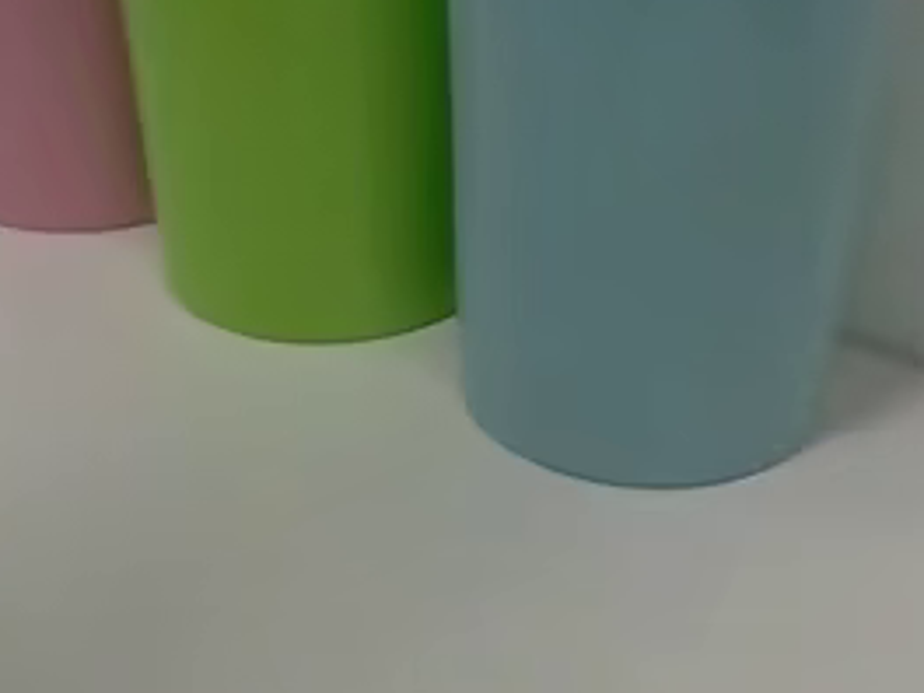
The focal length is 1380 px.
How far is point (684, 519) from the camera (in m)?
0.496
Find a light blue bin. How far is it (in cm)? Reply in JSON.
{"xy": [666, 61], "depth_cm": 42.2}
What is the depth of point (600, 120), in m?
0.437
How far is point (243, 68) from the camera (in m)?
0.518
